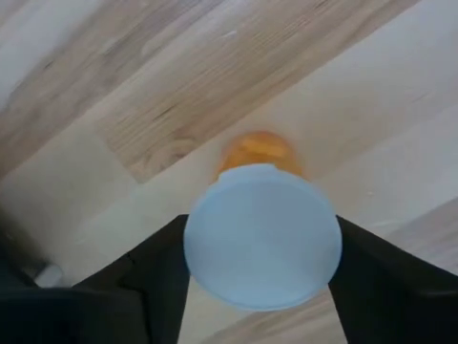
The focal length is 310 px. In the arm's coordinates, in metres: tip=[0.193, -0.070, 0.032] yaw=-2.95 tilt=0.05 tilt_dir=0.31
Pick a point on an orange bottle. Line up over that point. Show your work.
Orange bottle: pixel (260, 229)
Going straight down, the gripper lands at: (253, 229)
Gap right in the image ≈ 0.002 m
Gap up in the image ≈ 0.014 m
Image right, in the arm's axes = (cos(yaw), sin(yaw)) = (cos(-2.95), sin(-2.95)) = (-0.982, -0.190)
Image up, in the arm's axes = (-sin(yaw), cos(yaw)) = (0.190, -0.982)
Move = gap right · image right + gap up · image up = 0.002 · (-0.982, -0.190) + 0.014 · (0.190, -0.982) = (0.001, -0.014) m
Target = tip + move = (0.193, -0.070) + (0.001, -0.014) = (0.194, -0.084) m
Length of the move = √(0.001² + (-0.014)²) = 0.014 m
Already lined up (within 0.02 m)? 0.014 < 0.02, so yes
